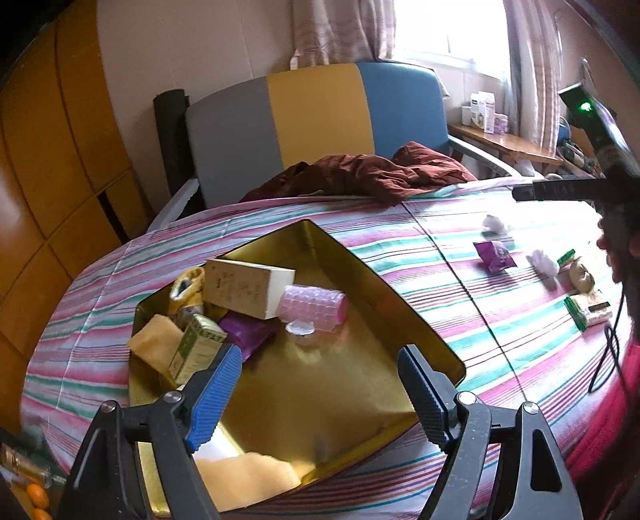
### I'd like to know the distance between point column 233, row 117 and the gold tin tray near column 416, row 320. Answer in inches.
Just about 39.6 inches.

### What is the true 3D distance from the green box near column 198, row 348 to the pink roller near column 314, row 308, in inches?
About 4.9 inches.

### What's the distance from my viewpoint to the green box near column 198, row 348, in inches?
Its depth is about 8.5 inches.

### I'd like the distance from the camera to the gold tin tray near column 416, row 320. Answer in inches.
Around 7.7 inches.

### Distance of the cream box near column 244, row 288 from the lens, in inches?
The camera is 9.8 inches from the cream box near column 244, row 288.

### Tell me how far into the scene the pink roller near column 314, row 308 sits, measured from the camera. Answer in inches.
I'd say 9.7 inches.

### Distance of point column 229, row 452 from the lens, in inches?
6.2 inches.

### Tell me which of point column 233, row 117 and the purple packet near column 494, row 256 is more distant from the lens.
Point column 233, row 117 lies farther out.

